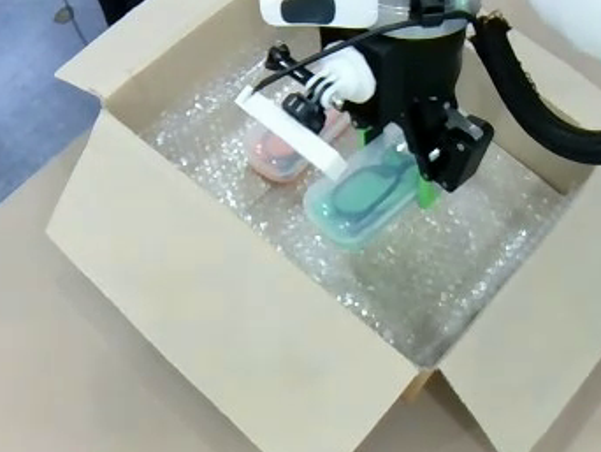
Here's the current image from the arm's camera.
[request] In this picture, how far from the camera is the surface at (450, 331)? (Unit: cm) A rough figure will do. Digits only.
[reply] 52
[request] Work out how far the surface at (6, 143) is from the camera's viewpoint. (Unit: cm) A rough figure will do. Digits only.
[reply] 178
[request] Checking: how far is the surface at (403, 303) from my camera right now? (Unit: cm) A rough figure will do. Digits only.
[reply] 53
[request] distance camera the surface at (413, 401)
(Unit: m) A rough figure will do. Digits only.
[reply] 0.50
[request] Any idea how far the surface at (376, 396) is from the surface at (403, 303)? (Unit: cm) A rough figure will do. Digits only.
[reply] 13
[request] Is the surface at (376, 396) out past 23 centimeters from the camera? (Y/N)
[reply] Y
